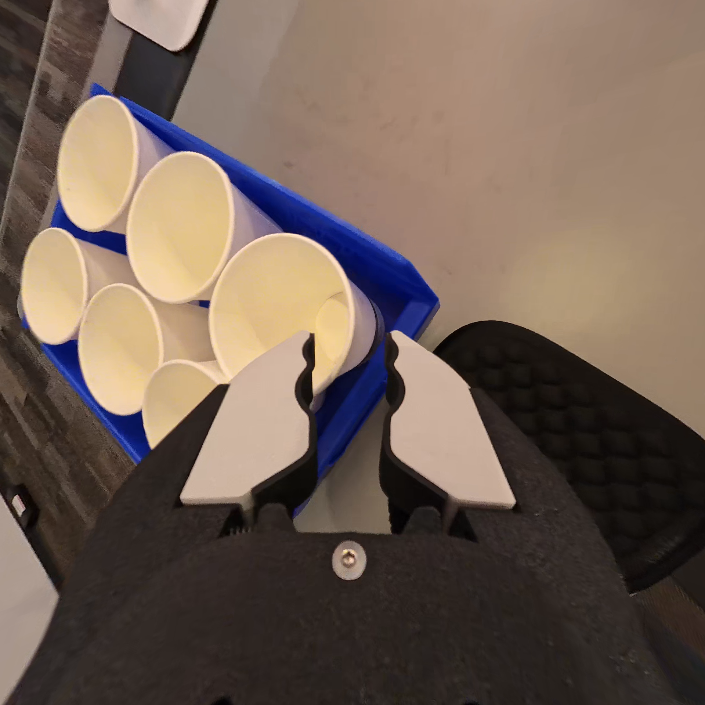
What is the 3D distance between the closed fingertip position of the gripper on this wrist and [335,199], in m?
0.172

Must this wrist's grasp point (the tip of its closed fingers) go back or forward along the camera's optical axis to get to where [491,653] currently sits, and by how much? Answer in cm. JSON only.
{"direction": "back", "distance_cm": 10.4}

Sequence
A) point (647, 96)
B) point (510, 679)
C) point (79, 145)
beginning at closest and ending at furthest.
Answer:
point (510, 679), point (647, 96), point (79, 145)

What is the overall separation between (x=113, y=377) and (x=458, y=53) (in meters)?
0.356

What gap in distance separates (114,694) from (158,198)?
9.14 inches

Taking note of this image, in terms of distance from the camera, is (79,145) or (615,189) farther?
(79,145)

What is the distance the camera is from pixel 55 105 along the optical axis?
1669mm

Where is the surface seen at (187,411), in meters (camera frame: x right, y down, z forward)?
(-0.117, 0.042, 0.209)

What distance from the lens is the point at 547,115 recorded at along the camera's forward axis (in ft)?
0.655

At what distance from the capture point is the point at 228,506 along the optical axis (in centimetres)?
6.1

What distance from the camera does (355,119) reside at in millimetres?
250

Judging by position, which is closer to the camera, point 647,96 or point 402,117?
point 647,96

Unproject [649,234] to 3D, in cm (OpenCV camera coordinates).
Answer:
(18.3, -7.3, 18.3)

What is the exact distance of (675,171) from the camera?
0.177m

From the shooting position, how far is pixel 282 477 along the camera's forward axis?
0.066m

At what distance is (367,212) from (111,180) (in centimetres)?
20.0

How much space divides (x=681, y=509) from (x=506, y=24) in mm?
329

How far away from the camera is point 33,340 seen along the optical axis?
1863mm

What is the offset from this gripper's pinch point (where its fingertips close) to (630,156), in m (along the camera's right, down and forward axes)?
(0.174, -0.115, 0.040)

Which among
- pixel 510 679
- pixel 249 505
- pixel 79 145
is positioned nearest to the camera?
pixel 510 679

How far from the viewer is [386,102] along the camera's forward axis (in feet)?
0.788

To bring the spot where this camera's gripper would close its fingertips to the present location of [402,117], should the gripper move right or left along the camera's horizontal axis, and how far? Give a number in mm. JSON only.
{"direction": "right", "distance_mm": 41}

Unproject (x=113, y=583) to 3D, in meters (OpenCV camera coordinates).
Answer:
(-0.040, 0.038, 0.049)

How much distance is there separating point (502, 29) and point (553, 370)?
9.45 inches

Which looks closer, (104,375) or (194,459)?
(194,459)

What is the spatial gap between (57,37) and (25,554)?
3.023 metres

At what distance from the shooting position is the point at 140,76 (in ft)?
1.137
